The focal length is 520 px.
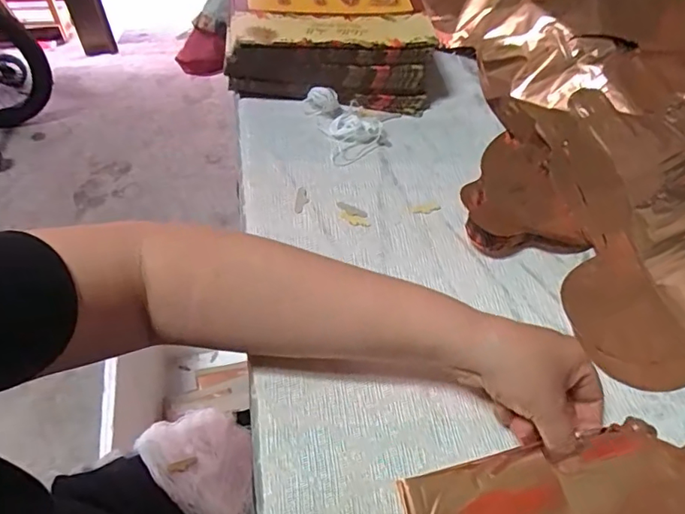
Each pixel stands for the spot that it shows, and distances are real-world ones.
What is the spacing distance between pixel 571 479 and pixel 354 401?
14.7cm

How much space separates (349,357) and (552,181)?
284 millimetres

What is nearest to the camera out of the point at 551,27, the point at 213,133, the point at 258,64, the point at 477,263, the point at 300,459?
the point at 300,459

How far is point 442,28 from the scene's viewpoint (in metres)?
0.623

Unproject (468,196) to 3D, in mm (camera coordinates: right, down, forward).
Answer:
(117, -56, 484)

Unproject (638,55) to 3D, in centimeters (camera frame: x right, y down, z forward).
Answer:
(31.0, -21.1, 54.2)

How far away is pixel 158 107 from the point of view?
1.639 metres

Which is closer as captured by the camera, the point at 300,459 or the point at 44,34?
the point at 300,459

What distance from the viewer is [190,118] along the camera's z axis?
1.617m

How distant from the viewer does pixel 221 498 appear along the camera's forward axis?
0.457 m

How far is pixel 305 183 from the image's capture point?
1.537 ft

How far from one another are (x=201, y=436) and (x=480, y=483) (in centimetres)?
28.3

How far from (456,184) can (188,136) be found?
1.285 metres

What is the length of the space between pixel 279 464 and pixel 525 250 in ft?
0.900

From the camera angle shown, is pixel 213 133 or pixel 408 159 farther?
pixel 213 133

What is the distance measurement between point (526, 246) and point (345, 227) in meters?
0.161

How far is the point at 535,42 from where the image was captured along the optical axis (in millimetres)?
558

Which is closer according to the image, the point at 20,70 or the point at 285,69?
the point at 285,69

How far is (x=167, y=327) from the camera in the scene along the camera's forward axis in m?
0.306

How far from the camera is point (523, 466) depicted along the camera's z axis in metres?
0.333

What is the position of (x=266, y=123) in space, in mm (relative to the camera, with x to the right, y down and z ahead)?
(-76, -133, 513)

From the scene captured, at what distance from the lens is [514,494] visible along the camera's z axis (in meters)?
0.324

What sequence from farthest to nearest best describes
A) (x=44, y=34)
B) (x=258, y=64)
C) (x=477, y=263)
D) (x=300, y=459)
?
(x=44, y=34) → (x=258, y=64) → (x=477, y=263) → (x=300, y=459)
